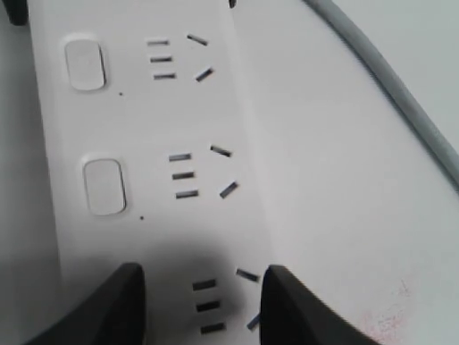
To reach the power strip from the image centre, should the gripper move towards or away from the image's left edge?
towards

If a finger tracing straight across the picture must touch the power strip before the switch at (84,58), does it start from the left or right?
right

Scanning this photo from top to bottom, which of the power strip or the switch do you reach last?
the power strip

